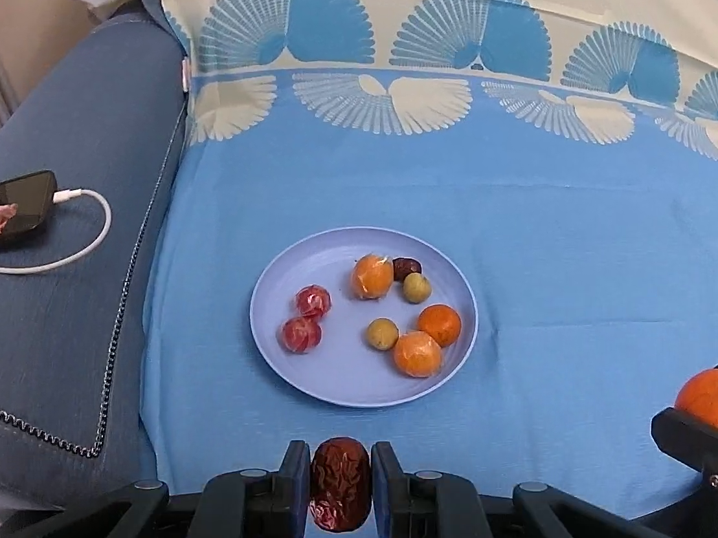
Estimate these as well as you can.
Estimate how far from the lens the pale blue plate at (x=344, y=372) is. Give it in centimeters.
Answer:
That's 39.7 cm.
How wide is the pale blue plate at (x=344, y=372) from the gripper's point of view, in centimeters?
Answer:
Probably around 19.6 cm.
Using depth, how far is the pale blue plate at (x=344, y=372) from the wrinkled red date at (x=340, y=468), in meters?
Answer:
Straight line: 0.266 m.
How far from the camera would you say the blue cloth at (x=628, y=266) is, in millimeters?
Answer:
About 466 mm.
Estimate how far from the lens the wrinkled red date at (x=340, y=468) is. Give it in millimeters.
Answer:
It's roughly 131 mm from the lens.
